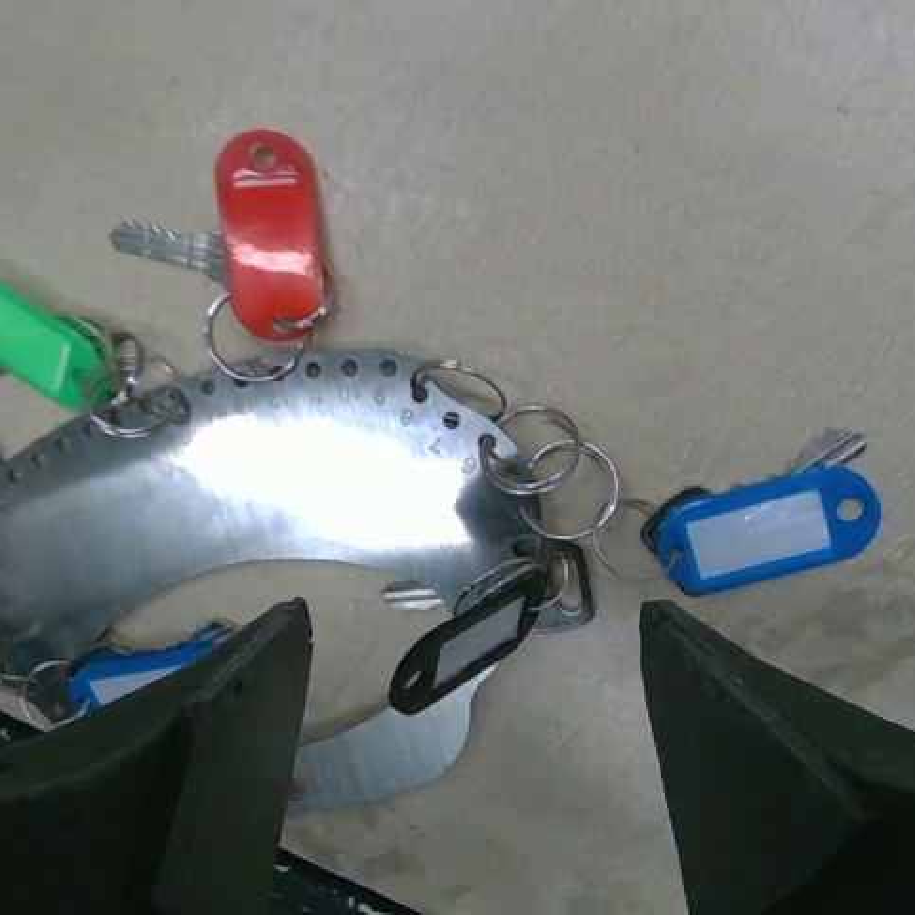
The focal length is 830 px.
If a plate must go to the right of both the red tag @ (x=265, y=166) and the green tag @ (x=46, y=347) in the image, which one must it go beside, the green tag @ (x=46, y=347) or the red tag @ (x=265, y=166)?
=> The red tag
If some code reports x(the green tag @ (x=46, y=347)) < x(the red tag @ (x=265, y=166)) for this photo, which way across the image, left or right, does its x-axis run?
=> Right
